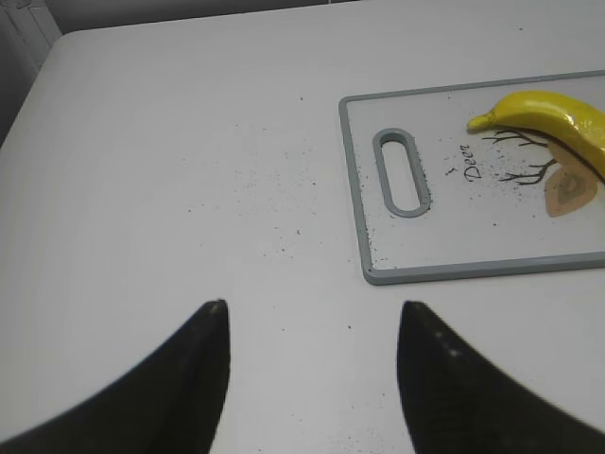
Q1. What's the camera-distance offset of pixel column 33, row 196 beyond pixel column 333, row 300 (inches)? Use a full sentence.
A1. Pixel column 33, row 196 is farther from the camera than pixel column 333, row 300 by 3.7 inches.

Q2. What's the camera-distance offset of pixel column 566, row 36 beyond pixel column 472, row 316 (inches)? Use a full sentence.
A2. Pixel column 566, row 36 is farther from the camera than pixel column 472, row 316 by 7.6 inches.

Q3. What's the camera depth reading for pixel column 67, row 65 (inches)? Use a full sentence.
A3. Judging by eye, pixel column 67, row 65 is 23.3 inches from the camera.

